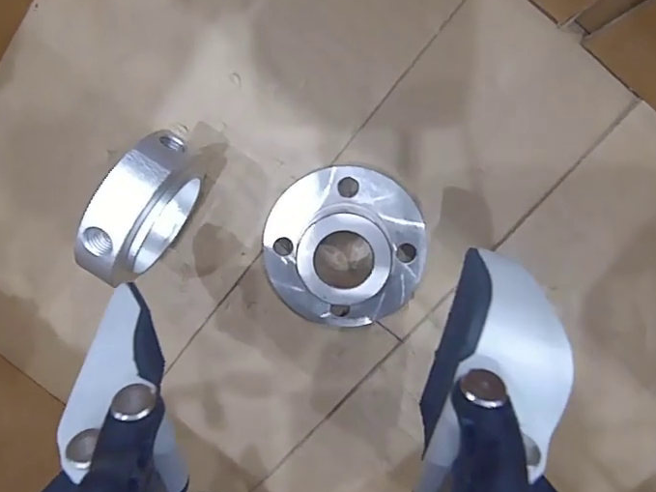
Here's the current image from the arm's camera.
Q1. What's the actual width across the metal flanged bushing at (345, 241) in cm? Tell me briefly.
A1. Width-wise, the metal flanged bushing at (345, 241) comes in at 5.8 centimetres.

